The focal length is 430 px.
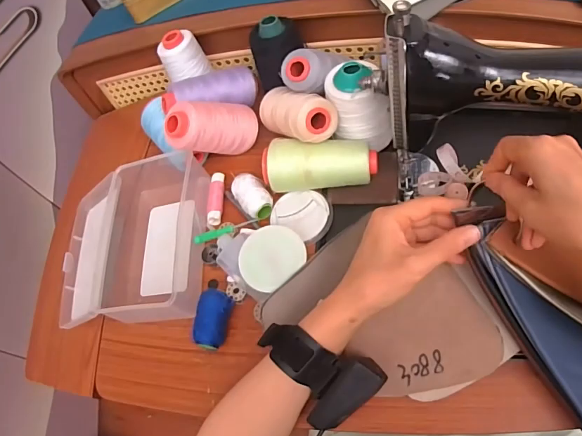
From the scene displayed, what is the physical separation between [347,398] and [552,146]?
236 mm

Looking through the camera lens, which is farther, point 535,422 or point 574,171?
point 535,422

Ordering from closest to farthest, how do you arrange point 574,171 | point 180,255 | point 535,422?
1. point 574,171
2. point 535,422
3. point 180,255

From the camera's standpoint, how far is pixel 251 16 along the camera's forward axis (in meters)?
0.472

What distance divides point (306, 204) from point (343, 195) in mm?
40

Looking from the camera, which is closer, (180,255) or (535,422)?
(535,422)

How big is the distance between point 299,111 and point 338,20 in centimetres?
16.5

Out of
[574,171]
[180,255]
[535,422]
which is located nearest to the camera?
[574,171]

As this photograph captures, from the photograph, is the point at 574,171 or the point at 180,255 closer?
the point at 574,171

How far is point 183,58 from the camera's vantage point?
48.2cm

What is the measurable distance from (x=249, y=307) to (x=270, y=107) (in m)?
0.206

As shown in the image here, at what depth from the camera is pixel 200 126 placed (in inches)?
16.10

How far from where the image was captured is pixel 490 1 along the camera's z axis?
391 mm

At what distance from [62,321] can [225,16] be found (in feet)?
1.337

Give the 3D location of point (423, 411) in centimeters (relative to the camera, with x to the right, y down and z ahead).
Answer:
(10.5, 16.0, 31.9)

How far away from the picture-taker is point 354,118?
412mm

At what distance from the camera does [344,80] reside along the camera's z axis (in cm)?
39.3

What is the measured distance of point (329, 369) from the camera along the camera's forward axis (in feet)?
1.057

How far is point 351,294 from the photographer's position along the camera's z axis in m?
0.315

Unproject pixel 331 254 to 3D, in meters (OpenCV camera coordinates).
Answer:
(0.037, 0.034, 0.398)

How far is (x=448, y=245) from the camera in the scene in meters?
0.296

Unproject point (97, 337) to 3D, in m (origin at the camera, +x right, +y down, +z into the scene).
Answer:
(-0.229, 0.127, 0.449)

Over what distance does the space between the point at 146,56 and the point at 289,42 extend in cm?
23.7
